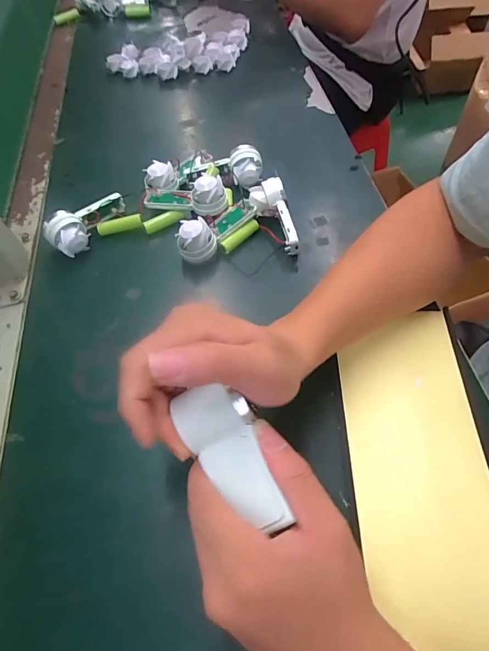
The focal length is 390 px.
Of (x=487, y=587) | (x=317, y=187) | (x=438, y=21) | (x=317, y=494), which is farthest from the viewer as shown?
(x=438, y=21)

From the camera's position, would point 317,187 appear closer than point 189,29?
Yes

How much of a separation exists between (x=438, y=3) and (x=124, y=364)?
2074 mm

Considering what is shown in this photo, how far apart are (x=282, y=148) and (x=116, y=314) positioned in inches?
13.13

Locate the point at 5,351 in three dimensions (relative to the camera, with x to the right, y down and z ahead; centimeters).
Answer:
(-22.9, 2.5, 37.3)

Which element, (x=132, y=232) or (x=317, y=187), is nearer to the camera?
(x=132, y=232)

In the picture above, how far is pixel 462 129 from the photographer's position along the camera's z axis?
128.5 cm

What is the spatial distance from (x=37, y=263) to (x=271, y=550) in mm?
377

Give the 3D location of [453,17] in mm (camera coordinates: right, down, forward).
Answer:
(874, -1293, 1633)

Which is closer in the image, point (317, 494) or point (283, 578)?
point (283, 578)

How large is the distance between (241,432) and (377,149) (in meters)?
1.014

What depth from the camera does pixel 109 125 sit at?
563mm

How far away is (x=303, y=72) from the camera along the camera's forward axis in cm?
60.6

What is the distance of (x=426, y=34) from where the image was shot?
5.305ft

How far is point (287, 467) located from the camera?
0.699 ft

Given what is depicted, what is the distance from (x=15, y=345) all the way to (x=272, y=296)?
0.255 meters

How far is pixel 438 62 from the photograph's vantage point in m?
1.594

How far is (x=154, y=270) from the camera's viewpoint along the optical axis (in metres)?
0.412

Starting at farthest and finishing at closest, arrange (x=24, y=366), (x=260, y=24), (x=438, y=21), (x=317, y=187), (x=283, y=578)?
(x=438, y=21) > (x=260, y=24) > (x=317, y=187) > (x=24, y=366) > (x=283, y=578)

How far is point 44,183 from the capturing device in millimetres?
500

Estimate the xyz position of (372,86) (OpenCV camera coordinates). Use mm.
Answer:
(275, -514, 838)

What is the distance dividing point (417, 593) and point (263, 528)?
13.0 centimetres

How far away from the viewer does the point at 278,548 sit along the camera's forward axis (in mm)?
192
